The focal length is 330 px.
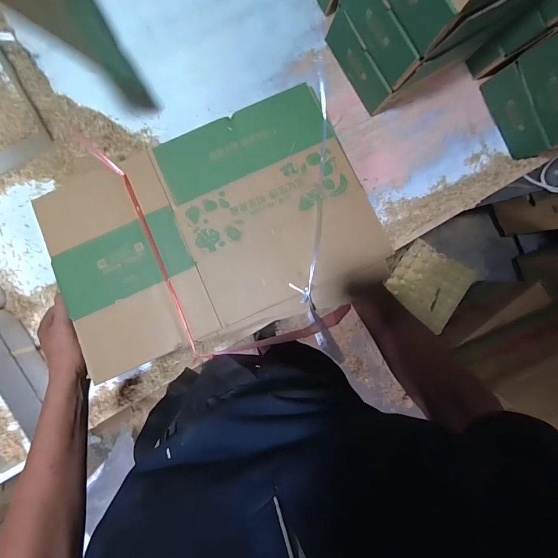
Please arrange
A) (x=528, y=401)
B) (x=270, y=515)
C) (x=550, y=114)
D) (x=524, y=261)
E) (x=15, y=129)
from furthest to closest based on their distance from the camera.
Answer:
(x=524, y=261) → (x=528, y=401) → (x=550, y=114) → (x=15, y=129) → (x=270, y=515)

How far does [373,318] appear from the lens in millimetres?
501

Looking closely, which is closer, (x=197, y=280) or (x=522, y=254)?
(x=197, y=280)

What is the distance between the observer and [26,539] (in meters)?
0.32

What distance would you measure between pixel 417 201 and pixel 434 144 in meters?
0.14

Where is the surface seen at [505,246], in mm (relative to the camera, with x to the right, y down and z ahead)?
(1057, -156, 1576)

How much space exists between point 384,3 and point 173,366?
71.7 cm

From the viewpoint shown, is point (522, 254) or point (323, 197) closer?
point (323, 197)

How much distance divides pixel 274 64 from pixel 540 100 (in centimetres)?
52.9

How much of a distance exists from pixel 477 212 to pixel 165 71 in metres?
1.49

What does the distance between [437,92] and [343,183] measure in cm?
45.7

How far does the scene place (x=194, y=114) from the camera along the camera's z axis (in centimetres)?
64.8

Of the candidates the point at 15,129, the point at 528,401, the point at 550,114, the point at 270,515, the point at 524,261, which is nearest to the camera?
the point at 270,515

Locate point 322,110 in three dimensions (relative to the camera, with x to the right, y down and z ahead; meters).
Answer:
(0.061, -0.239, 0.465)

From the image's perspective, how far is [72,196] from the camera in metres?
0.48

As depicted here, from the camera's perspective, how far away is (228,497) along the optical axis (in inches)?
9.04

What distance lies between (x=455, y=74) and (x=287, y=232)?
0.61 meters

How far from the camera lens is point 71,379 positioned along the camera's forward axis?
16.93 inches

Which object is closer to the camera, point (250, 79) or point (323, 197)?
point (323, 197)

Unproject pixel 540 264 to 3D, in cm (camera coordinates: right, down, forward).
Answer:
(112.7, -6.7, 146.0)

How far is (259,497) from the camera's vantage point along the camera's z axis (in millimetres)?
224

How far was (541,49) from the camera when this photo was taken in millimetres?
605

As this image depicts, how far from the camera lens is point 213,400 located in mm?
372
